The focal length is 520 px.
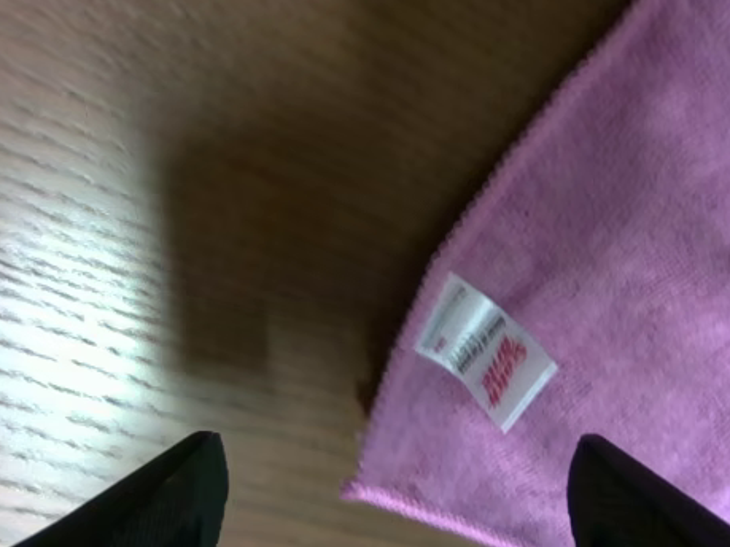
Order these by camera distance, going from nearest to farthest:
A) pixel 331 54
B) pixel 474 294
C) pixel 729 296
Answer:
1. pixel 331 54
2. pixel 474 294
3. pixel 729 296

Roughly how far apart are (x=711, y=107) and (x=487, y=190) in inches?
2.51

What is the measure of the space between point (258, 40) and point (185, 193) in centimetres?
3.3

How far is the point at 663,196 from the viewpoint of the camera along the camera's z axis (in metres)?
0.13

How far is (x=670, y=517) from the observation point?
0.06 m

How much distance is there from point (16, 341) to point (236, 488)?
60mm

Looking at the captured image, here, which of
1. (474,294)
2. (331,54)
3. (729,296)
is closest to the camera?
(331,54)

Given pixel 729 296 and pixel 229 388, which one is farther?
pixel 729 296

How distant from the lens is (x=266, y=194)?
0.358 feet

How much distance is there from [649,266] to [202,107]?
118mm

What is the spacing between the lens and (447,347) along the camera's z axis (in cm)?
12.7

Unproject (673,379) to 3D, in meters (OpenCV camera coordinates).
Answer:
(0.094, 0.032, 0.151)

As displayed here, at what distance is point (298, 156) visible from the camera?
4.25 inches

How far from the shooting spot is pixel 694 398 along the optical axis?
0.16 meters

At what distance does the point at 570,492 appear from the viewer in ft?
0.30

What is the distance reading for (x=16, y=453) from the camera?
4.53 inches

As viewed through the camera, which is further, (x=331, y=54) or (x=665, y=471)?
(x=665, y=471)

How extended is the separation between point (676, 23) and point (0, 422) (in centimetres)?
17.4

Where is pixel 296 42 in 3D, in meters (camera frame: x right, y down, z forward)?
(-0.013, -0.045, 0.101)

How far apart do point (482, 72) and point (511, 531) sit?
133 mm

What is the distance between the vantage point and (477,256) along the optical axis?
0.404 feet

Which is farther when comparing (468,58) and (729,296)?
(729,296)

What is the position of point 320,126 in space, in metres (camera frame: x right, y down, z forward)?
(-0.009, -0.030, 0.107)
